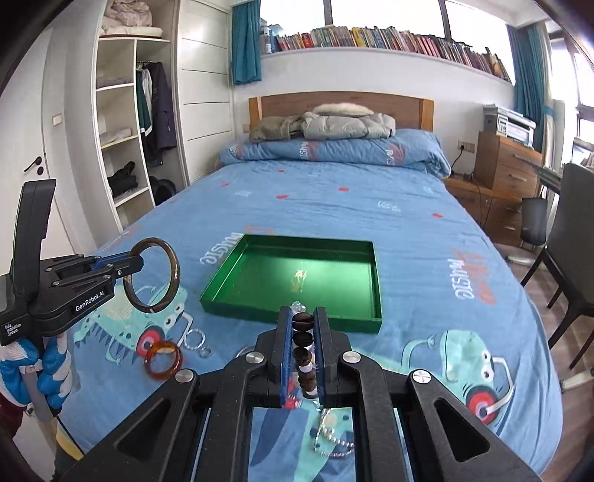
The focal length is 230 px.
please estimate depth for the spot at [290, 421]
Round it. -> 0.23 meters
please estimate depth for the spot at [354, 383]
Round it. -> 0.07 meters
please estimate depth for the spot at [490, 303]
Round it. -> 0.34 meters
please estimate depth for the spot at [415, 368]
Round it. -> 0.27 meters
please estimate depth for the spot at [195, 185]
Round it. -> 1.14 meters
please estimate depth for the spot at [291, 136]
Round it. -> 1.39 meters
